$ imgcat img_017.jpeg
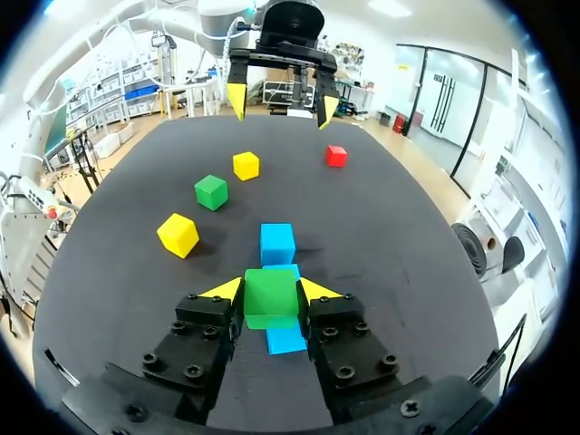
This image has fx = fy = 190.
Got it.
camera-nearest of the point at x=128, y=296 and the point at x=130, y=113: point at x=128, y=296
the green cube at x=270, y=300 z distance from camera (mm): 93
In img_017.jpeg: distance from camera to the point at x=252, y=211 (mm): 241
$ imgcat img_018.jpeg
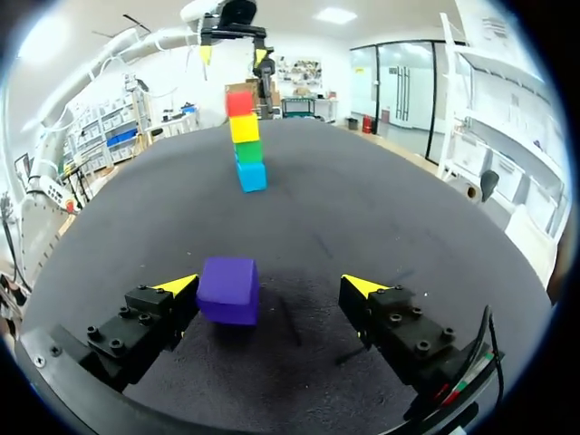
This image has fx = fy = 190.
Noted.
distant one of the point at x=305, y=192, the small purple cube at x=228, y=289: point at x=305, y=192
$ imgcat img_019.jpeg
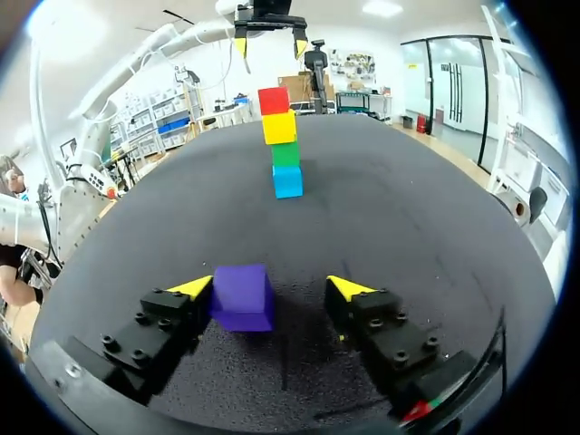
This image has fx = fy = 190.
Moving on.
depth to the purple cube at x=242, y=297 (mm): 85
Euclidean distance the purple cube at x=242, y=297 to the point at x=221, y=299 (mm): 11
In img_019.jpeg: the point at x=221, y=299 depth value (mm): 84
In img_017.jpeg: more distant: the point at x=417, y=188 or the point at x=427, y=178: point at x=427, y=178
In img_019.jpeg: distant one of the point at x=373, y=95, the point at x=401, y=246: point at x=373, y=95
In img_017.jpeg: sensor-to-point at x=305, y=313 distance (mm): 75
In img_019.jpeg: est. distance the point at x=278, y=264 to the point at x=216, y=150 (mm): 369
